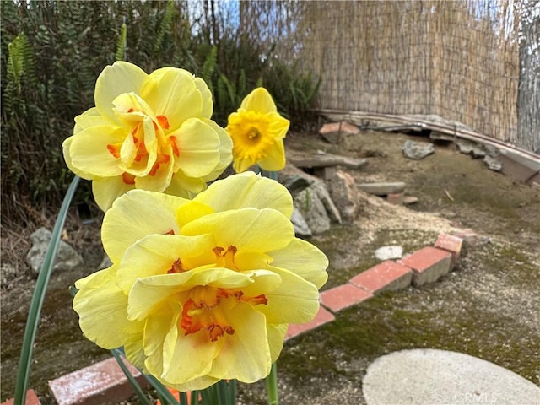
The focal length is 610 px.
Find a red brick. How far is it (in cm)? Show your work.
Location: (384, 278)
Edges: (350, 281), (412, 273)
Size in the image = sqrt((412 - 350)**2 + (281 - 273)**2) = 63 px
Actual size ~ 15.9 cm
Depth = focal length * actual size / size in the image = 610 * 15.9 / 63 = 154.0 cm
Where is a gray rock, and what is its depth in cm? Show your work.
Location: (62, 255)
Edges: (32, 246), (82, 263)
Size in the image = sqrt((82 - 32)**2 + (263 - 246)**2) = 53 px
Actual size ~ 14.5 cm
Depth = focal length * actual size / size in the image = 610 * 14.5 / 53 = 166.9 cm
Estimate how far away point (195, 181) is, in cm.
63.5
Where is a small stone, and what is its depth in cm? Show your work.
Location: (344, 195)
Edges: (338, 170), (351, 222)
Size in the image = sqrt((351 - 338)**2 + (222 - 170)**2) = 54 px
Actual size ~ 18.9 cm
Depth = focal length * actual size / size in the image = 610 * 18.9 / 54 = 213.5 cm
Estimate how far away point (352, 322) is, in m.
1.38
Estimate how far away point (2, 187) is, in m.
1.77
